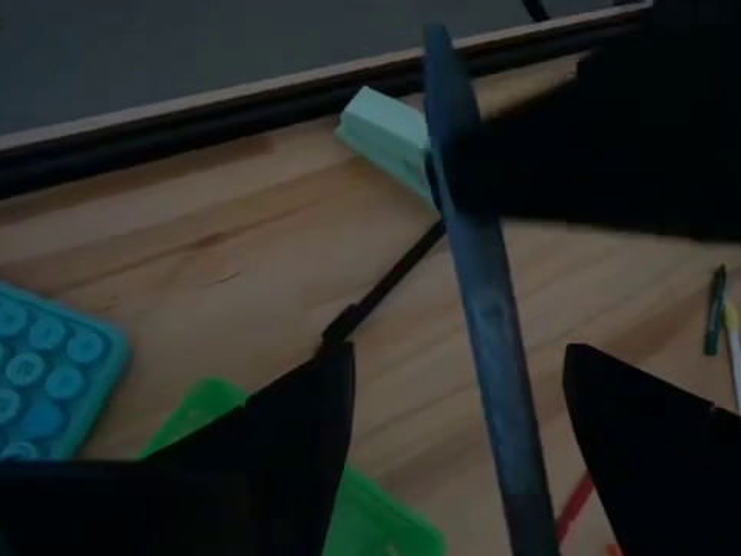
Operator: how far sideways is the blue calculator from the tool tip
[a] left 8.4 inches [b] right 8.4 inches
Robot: [a] left 8.4 inches
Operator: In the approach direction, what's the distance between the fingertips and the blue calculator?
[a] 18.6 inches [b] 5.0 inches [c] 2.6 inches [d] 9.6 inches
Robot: [b] 5.0 inches
